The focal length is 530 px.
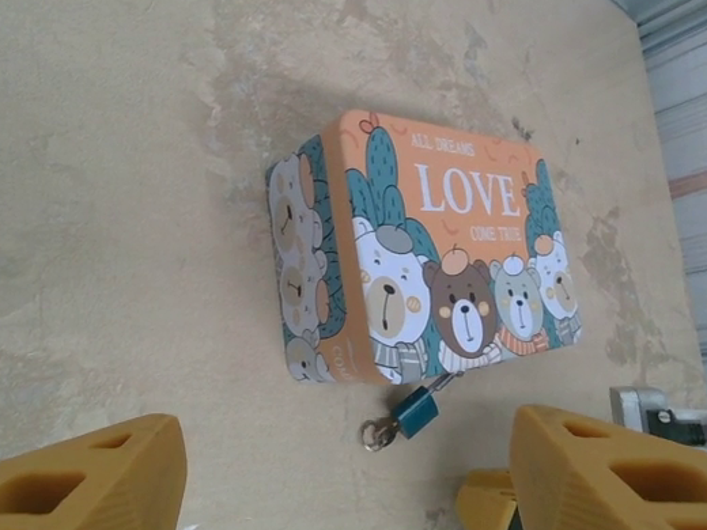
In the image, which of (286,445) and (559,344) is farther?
(559,344)

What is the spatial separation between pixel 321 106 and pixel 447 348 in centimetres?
17.4

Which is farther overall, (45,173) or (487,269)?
(487,269)

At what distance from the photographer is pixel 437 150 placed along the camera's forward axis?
28.0 cm

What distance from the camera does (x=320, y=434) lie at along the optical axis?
28.7cm

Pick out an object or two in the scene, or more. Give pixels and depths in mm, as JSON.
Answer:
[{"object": "box", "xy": [453, 208], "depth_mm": 279}, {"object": "cartoon bears", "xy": [458, 311], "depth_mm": 265}]

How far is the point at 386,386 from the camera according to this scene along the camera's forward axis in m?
0.322

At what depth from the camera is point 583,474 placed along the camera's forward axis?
0.222 feet

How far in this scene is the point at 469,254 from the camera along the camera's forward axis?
28.0cm

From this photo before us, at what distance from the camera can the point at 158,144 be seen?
0.260m

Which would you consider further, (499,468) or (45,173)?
(499,468)

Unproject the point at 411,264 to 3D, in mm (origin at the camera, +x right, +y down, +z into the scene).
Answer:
(27, -1, 251)

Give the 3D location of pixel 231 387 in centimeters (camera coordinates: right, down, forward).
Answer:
(-6.0, 6.0, 26.0)

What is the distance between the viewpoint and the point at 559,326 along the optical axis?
31.9cm

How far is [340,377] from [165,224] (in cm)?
11.2

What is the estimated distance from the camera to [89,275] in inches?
9.00

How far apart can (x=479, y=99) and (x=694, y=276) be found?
0.457m

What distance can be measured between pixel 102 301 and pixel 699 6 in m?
0.869
